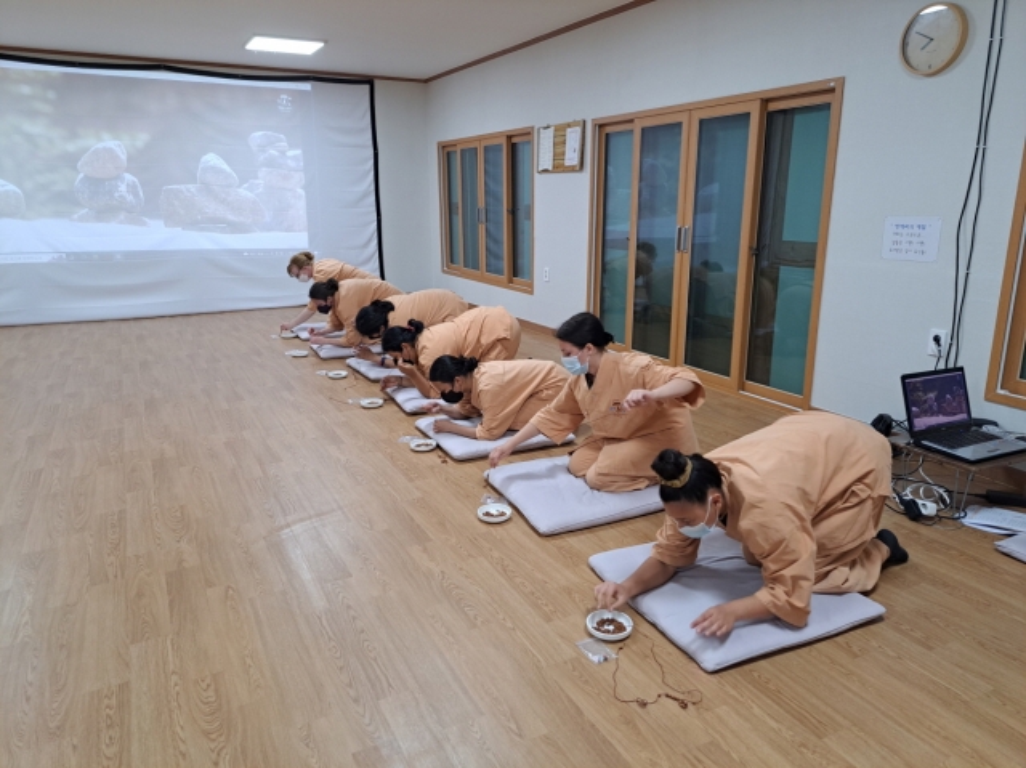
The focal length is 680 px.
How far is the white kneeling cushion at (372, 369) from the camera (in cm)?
489.8
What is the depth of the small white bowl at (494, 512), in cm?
273.0
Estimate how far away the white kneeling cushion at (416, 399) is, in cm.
414.8
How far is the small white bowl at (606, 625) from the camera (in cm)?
202.3
